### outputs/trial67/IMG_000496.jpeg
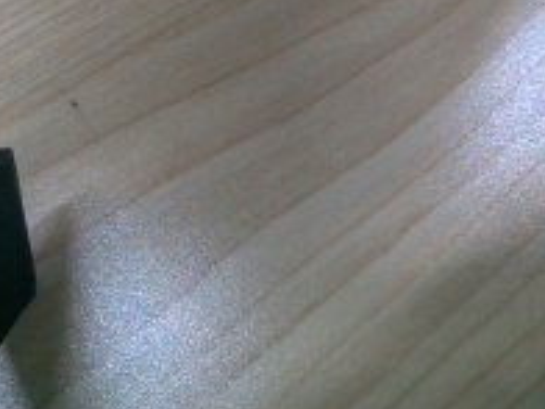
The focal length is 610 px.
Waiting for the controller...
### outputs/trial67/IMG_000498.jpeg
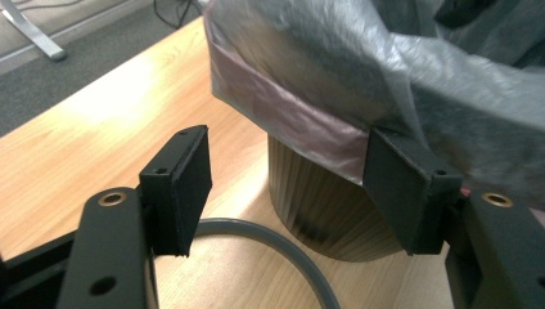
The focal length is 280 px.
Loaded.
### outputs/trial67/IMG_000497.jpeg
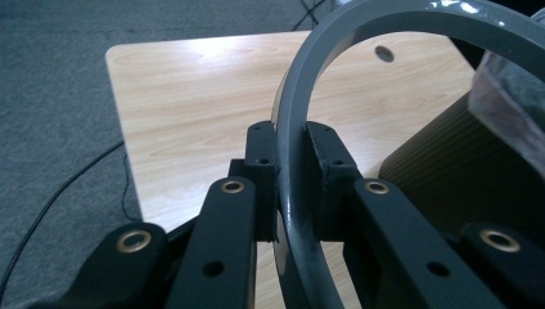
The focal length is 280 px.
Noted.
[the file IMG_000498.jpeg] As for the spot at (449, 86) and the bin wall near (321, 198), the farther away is the bin wall near (321, 198).
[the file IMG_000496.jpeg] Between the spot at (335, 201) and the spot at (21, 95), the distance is 6 cm.
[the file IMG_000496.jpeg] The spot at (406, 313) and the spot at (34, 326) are 6 cm apart.
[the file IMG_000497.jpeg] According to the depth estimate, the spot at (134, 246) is 6 cm from the camera.
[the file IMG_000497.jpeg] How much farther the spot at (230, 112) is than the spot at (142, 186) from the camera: 9 cm.
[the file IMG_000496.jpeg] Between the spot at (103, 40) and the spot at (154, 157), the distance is 3 cm.
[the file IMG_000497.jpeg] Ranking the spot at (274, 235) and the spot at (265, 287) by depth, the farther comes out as the spot at (265, 287).
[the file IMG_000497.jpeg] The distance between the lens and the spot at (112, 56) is 43 cm.
